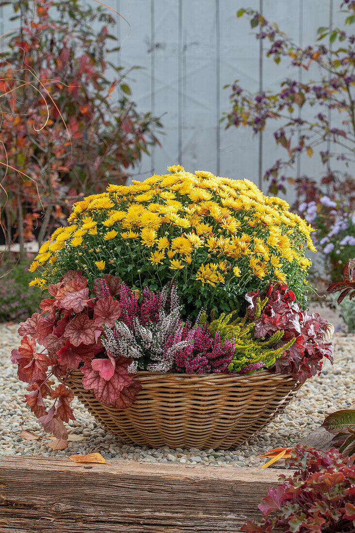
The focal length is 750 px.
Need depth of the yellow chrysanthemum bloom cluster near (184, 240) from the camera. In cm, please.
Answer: 158.2 centimeters
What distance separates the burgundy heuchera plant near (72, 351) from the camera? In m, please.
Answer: 1.562 meters
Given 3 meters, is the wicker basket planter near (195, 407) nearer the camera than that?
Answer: yes
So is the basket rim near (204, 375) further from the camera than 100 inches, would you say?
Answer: no
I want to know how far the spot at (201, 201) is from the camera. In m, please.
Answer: 1.695 meters
